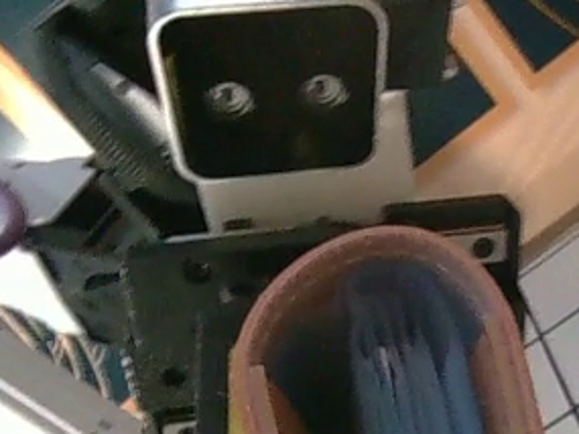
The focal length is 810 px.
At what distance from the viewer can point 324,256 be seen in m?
0.092

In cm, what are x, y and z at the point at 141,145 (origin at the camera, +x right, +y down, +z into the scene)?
(-4.2, -2.0, 24.7)

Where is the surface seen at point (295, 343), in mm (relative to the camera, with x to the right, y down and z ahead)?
(1, 15, 91)

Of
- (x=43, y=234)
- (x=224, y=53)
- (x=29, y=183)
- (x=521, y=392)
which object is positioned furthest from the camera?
(x=29, y=183)

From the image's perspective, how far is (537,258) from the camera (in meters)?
0.711

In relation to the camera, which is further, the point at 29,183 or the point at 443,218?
the point at 29,183

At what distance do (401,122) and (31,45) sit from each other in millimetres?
123

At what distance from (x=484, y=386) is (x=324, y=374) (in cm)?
2.0

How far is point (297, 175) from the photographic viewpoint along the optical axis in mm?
177

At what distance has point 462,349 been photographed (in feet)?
0.276

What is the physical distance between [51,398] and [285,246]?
1.161 feet

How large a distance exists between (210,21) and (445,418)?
0.090 m

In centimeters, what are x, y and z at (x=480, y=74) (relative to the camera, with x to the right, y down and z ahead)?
(17.6, -13.1, 73.9)

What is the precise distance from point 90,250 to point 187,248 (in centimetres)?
13.4

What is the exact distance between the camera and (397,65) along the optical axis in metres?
0.162

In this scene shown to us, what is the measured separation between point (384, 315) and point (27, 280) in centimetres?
27.1

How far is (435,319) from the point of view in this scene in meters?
0.088

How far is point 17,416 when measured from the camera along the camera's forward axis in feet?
1.561

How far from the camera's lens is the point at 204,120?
16.3cm

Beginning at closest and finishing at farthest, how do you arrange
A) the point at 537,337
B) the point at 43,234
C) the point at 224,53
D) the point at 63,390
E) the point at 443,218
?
the point at 224,53 < the point at 443,218 < the point at 43,234 < the point at 63,390 < the point at 537,337

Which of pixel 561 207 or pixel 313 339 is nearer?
pixel 313 339

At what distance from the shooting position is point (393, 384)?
0.083 m

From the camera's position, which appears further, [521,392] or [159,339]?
[159,339]
